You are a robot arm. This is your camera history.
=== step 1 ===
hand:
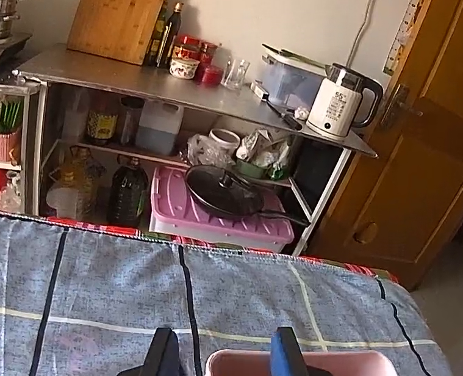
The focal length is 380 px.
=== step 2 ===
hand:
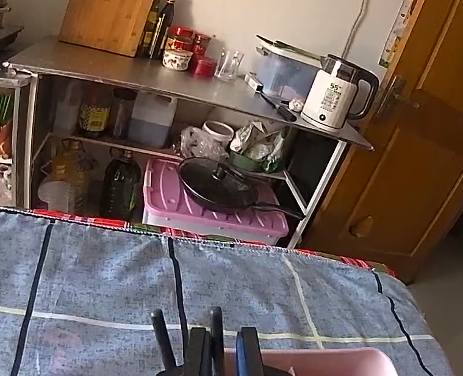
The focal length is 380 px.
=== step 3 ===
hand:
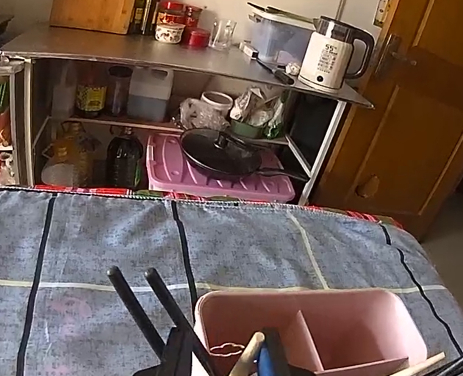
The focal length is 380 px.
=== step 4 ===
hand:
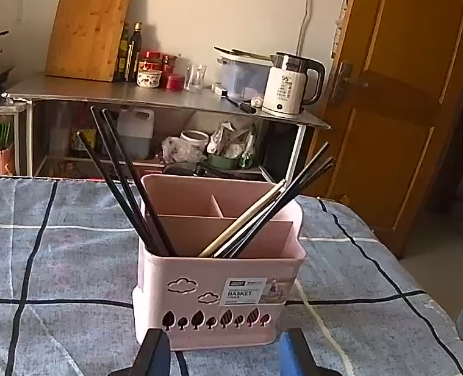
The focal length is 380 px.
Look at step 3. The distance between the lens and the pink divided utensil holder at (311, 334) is 24 cm.
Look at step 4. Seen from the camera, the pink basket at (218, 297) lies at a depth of 33 cm.
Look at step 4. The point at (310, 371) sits 9 cm from the camera.
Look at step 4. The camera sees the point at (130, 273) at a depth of 43 cm.
